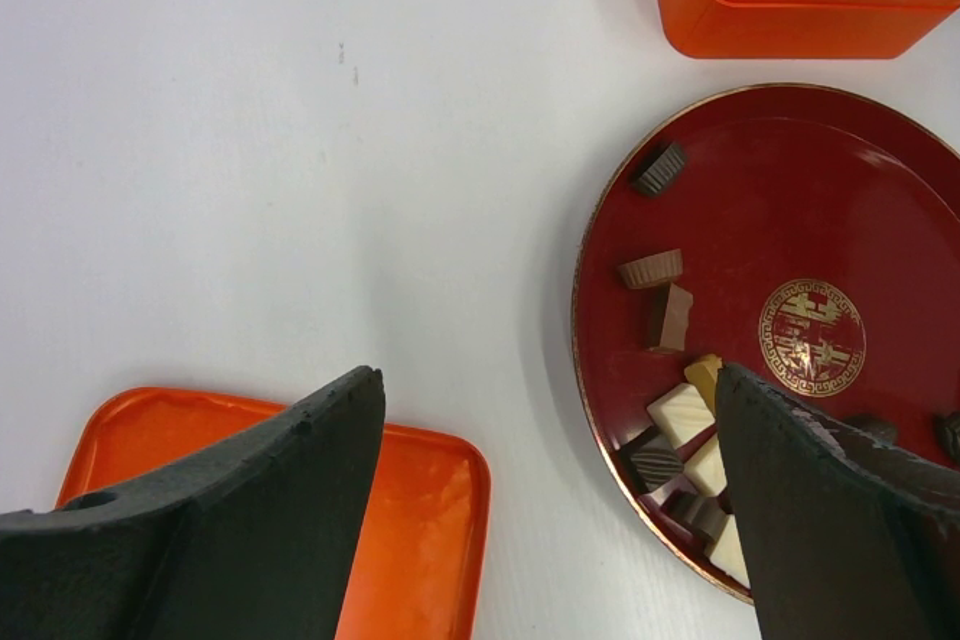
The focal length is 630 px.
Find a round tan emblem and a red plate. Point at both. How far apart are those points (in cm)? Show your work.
Round tan emblem: at (812, 327), depth ≈ 36.6 cm
Red plate: at (827, 211), depth ≈ 38.6 cm
Offset across the image ≈ 7.3 cm
Depth offset = 38.6 − 36.6 = 2.0 cm
Straight-line distance = √(offset across the image² + depth offset²) = √(7.3² + 2.0²) = 7.6 cm
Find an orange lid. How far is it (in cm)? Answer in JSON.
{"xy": [412, 594], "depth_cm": 29.4}
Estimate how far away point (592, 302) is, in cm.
33.8
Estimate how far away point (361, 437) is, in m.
0.130
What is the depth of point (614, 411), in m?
0.328
